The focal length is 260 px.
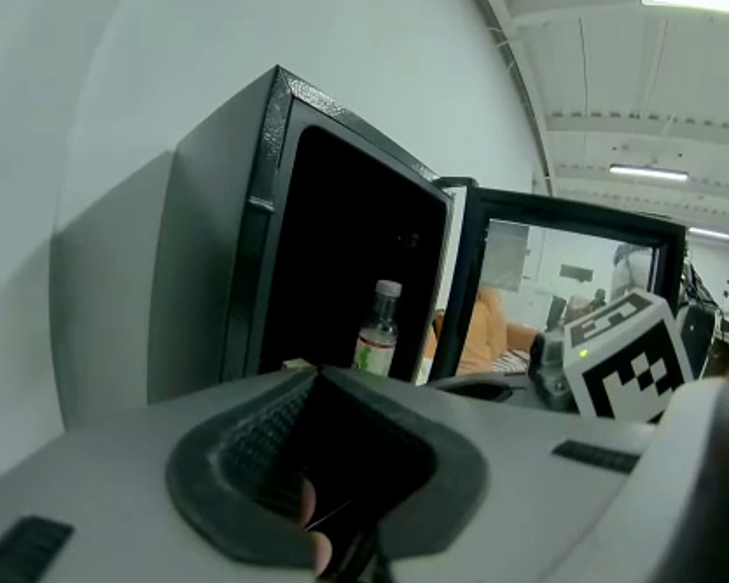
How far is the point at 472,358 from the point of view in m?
1.259

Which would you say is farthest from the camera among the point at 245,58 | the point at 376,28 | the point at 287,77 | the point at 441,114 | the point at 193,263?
the point at 441,114

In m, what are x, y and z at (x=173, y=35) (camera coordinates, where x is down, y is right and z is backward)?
(-0.452, -0.328, -0.256)

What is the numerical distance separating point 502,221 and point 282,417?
0.437 metres

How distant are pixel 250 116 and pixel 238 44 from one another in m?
0.439

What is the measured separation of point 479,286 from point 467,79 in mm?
1409

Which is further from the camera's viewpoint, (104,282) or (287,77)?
(104,282)

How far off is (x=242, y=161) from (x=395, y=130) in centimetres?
80.1

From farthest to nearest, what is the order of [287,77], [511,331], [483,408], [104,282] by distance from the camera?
1. [511,331]
2. [104,282]
3. [287,77]
4. [483,408]

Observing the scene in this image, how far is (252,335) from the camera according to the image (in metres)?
0.196

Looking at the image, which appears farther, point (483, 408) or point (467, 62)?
point (467, 62)

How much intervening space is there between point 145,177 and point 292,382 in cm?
47.0

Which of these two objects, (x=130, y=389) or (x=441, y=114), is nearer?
(x=130, y=389)

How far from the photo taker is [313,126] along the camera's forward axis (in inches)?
7.42

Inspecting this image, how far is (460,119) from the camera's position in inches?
45.90

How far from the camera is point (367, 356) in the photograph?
1.408 feet

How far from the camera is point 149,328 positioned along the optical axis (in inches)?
16.14

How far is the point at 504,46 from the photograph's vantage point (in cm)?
157.5

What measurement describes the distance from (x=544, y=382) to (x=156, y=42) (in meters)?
0.686

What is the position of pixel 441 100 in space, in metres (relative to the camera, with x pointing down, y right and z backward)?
(-0.823, 0.378, -0.991)

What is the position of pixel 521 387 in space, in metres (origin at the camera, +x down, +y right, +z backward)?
(0.073, 0.116, -0.187)

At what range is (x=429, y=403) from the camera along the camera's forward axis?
0.292 feet

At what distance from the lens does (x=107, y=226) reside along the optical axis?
12.01 inches
